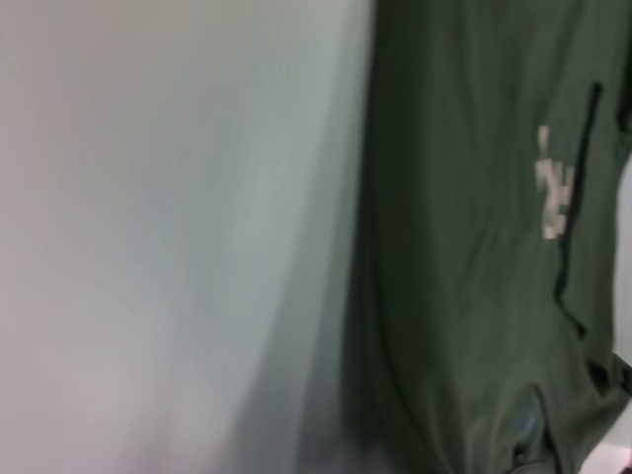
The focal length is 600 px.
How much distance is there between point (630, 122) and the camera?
536 millimetres
